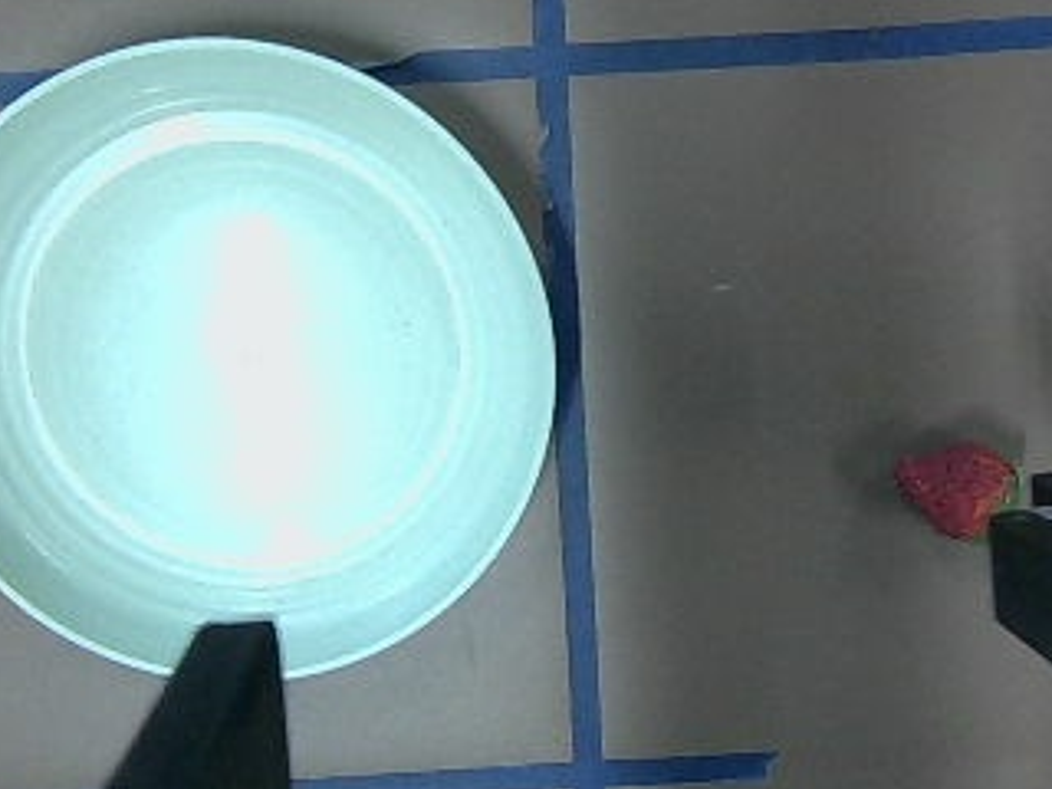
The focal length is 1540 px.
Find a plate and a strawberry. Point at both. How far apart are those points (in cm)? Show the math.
Plate: at (228, 340), depth ≈ 47.8 cm
Strawberry: at (968, 481), depth ≈ 47.5 cm
Difference in the image plane ≈ 23.3 cm
Depth difference = 47.8 - 47.5 = 0.3 cm
Distance = sqrt(difference in the image plane^2 + depth difference^2) = sqrt(23.3^2 + 0.3^2) = 23.3 cm
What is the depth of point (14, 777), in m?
0.510
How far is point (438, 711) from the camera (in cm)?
51.0
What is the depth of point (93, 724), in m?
0.507
